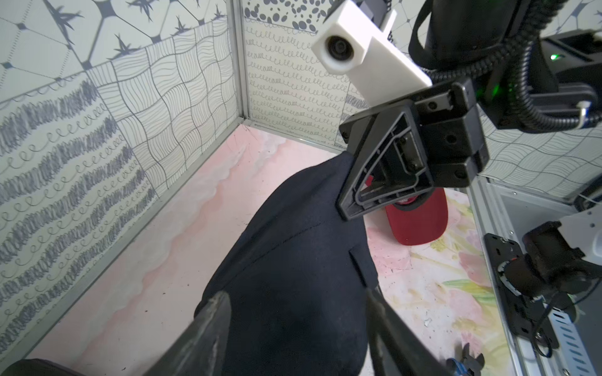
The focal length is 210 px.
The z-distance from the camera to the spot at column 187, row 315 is 14 in.
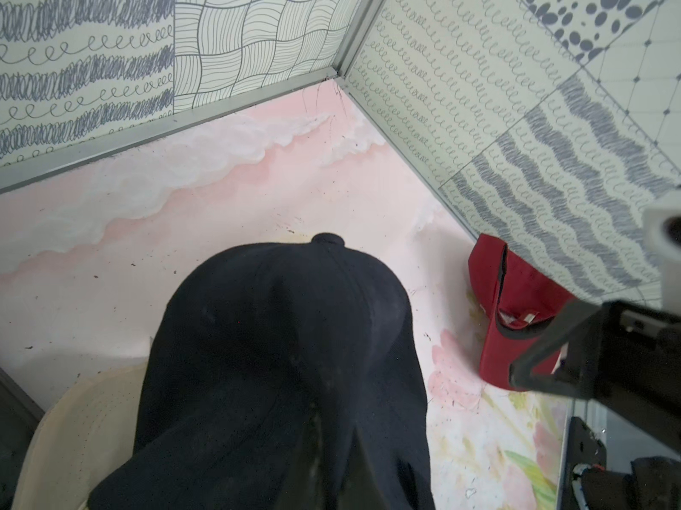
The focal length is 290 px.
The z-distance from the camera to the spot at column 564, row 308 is 8 in.
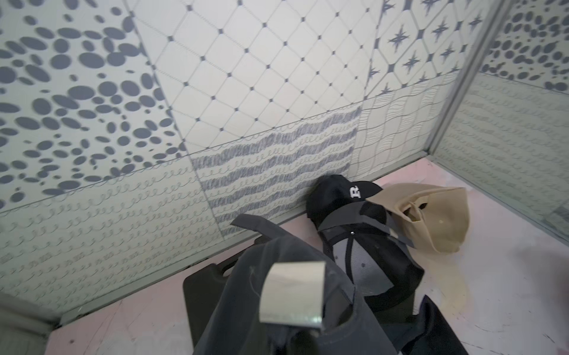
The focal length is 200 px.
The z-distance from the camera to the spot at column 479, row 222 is 21 in.
